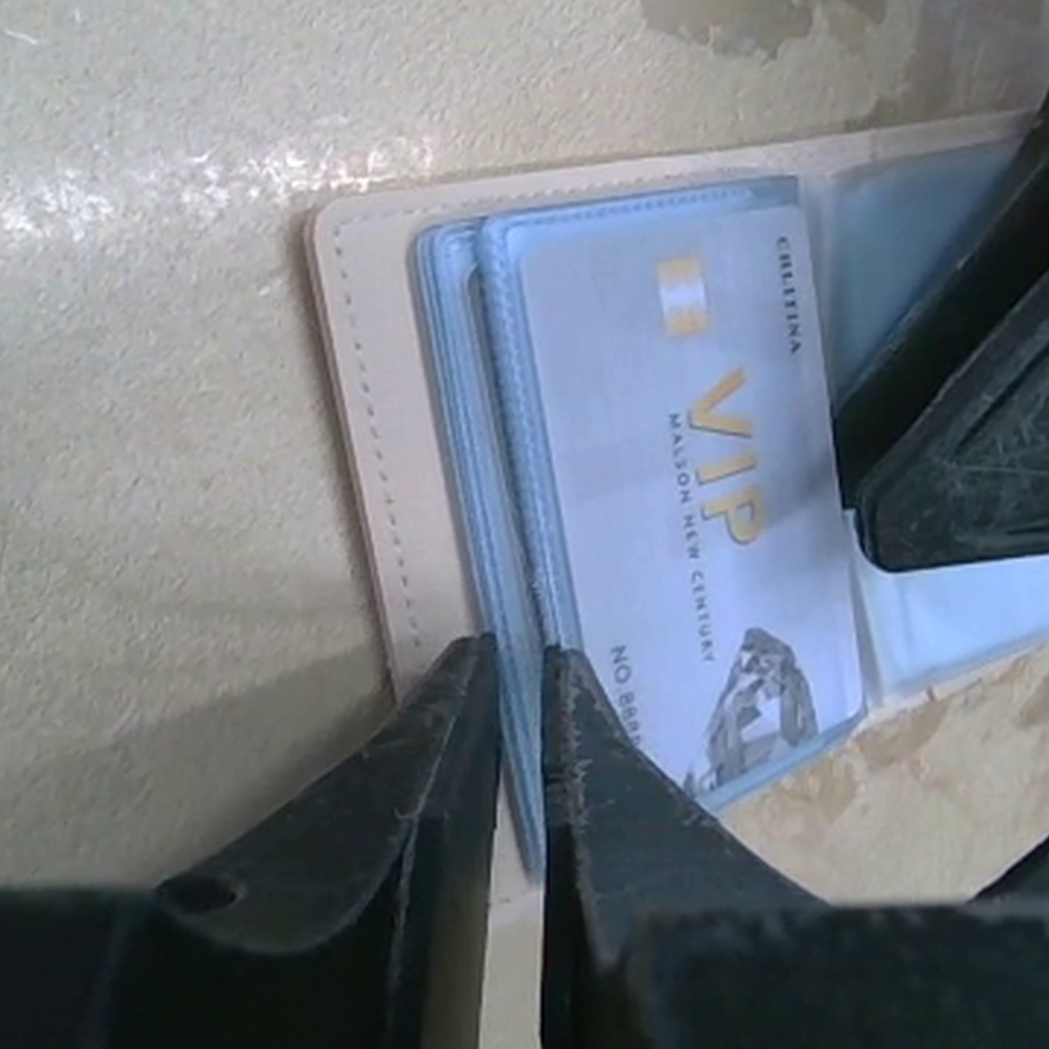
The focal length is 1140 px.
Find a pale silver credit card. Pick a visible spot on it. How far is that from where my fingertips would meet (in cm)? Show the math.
Where the fingertips would meet: pixel (516, 668), depth ~ 14.8 cm
Pale silver credit card: pixel (667, 322), depth ~ 16.5 cm
Ahead = object depth - fingertip depth = 16.5 - 14.8 = 1.7 cm
Right of the fingertips ~ 2.1 cm
Down from the fingertips ~ -4.7 cm
Distance = sqrt(ahead**2 + right**2 + down**2) = sqrt(1.7**2 + 2.1**2 + (-4.7)**2) = 5.4 cm
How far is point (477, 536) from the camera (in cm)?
15.7
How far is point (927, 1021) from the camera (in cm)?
3.1
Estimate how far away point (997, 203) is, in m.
0.19
